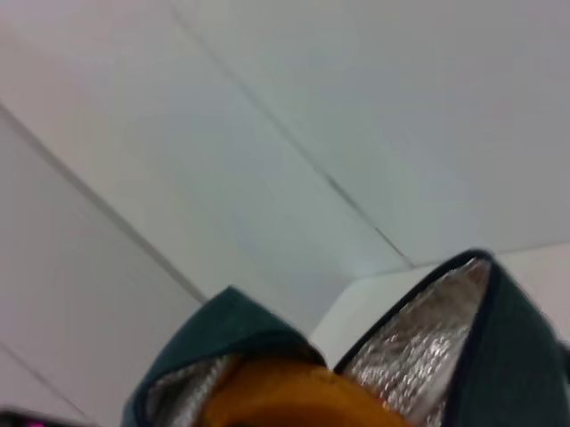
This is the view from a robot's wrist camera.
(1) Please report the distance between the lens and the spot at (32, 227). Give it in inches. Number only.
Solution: 50.5
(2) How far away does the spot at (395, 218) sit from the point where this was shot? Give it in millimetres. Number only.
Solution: 579
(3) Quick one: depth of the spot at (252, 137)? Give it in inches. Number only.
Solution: 25.1
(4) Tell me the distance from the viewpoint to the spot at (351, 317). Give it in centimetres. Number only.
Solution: 67.4
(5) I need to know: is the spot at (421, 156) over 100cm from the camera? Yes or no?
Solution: No
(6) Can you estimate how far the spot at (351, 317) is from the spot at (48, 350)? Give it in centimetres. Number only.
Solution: 89.4
